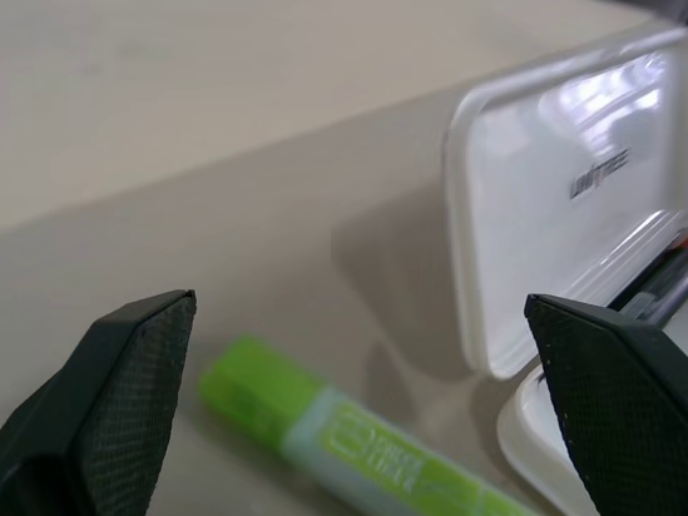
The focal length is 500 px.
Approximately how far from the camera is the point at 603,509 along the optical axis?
0.07m

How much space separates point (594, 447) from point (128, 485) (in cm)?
7.0

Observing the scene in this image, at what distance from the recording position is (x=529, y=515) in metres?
0.12

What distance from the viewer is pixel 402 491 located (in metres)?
0.12

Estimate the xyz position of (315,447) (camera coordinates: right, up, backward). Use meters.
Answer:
(-0.008, -0.049, -0.125)

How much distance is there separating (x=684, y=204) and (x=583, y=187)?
0.339 feet

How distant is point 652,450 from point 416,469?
6.8 cm

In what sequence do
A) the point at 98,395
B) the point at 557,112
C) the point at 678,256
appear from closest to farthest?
the point at 98,395, the point at 557,112, the point at 678,256

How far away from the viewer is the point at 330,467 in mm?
124

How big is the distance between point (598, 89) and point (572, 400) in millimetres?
129

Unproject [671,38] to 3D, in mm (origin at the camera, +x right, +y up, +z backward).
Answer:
(130, 88, -201)

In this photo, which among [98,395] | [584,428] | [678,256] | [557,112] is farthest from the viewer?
[678,256]

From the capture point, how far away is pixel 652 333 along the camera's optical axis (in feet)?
0.25

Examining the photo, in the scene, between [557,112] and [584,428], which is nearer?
[584,428]

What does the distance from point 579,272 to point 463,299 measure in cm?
7.1

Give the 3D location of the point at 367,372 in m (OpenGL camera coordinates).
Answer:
(0.007, -0.036, -0.155)

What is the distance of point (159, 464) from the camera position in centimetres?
8.0

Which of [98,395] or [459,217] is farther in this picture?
[459,217]

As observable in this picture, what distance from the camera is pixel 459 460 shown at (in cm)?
14.3

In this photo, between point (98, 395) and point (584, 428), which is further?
point (584, 428)

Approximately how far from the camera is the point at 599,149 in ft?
0.60

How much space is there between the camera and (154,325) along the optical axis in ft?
0.26

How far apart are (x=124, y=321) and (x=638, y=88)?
0.20 metres
